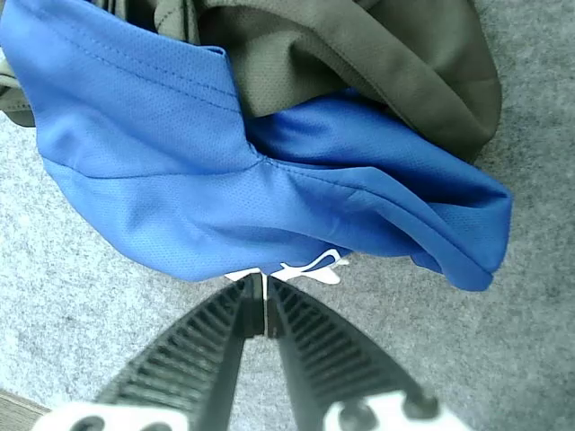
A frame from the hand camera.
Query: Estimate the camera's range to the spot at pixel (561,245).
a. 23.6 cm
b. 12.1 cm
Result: a
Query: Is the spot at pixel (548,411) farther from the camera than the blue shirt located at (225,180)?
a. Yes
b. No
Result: a
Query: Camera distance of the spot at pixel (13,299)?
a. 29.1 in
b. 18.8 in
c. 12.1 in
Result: c
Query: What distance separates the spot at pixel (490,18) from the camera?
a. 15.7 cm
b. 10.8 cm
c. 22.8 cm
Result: c
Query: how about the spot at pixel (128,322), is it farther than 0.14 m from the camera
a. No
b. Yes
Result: b
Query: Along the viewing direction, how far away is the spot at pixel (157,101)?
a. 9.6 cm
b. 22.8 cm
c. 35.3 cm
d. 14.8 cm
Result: d
